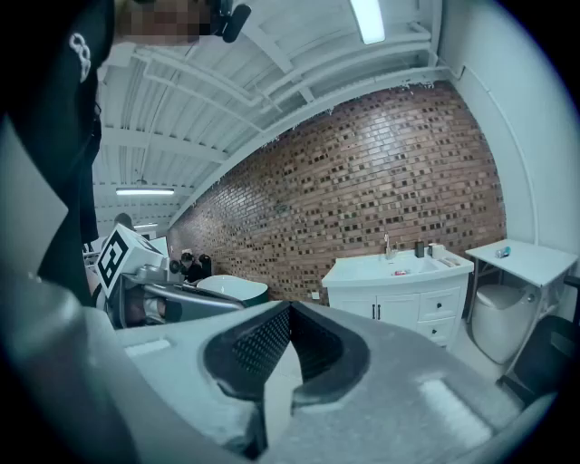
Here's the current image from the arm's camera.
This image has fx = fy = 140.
How far away does the point at column 192, row 183 sit from the point where this was shot? Give it in meters. approx. 2.866 m
I'm trying to tell which is farther from the camera, the point at column 397, row 127 or the cabinet. Answer skip if you can't see it. the point at column 397, row 127
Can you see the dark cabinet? no
Need depth of the point at column 275, row 352 from the camera. Give it in meters. approx. 0.082 m
